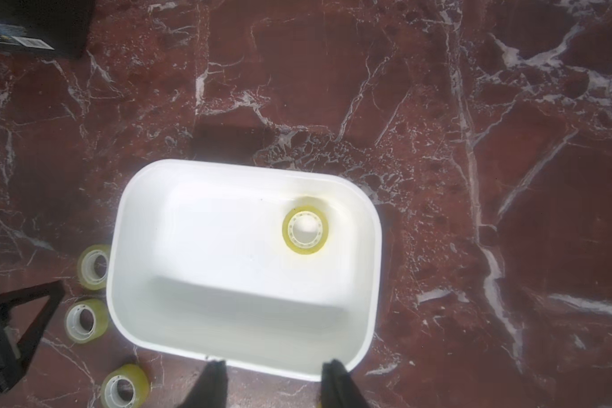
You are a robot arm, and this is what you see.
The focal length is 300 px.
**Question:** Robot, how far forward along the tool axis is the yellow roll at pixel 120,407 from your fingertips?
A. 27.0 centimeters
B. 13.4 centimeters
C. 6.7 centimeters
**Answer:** B

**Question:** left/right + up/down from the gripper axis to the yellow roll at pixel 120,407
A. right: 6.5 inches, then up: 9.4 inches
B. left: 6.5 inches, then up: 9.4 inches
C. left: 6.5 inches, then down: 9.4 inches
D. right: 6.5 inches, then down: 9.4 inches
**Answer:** C

